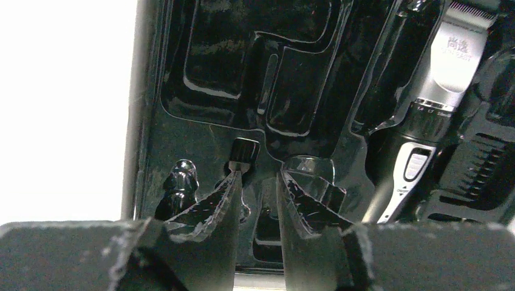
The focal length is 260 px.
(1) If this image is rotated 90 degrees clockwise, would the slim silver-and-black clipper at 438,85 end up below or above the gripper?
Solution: below
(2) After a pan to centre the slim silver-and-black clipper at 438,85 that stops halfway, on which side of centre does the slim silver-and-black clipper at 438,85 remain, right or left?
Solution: right
